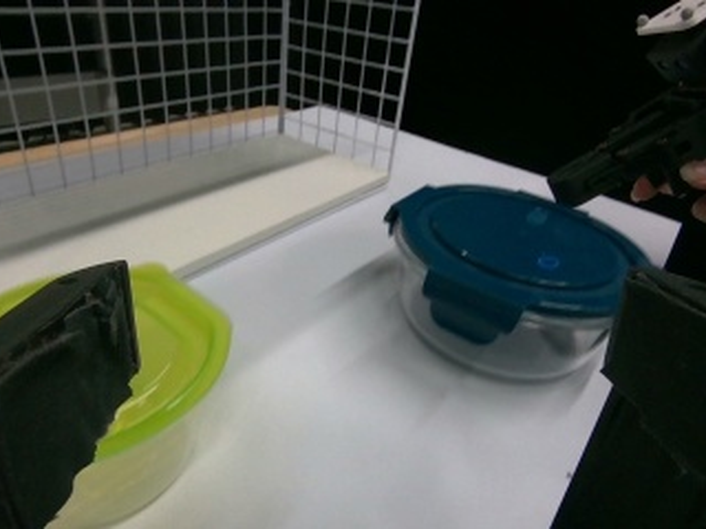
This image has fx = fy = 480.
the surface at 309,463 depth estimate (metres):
0.217
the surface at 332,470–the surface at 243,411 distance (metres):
0.053
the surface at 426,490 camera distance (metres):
0.214
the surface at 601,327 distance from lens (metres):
0.239
